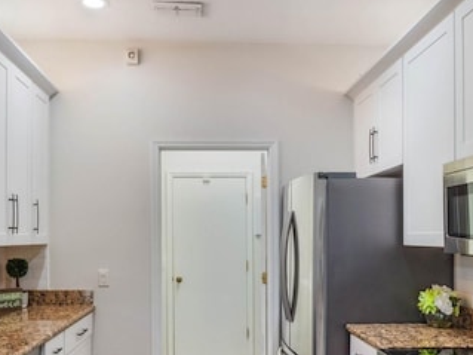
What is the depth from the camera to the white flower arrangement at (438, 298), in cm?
243.4
